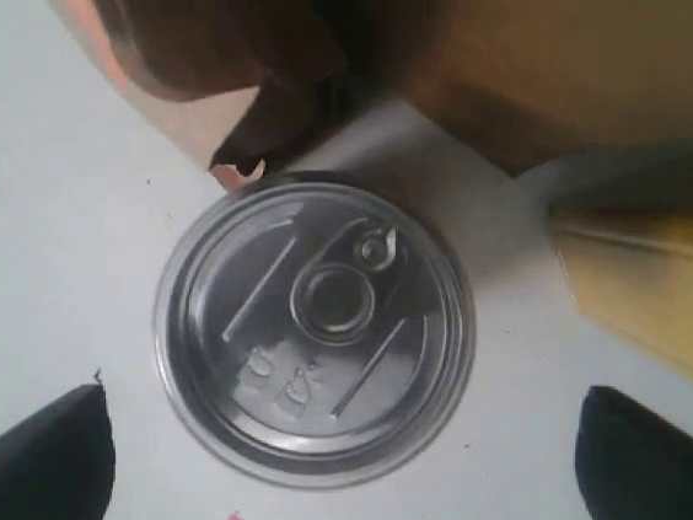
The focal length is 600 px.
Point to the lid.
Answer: column 313, row 327
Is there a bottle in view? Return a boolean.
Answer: False
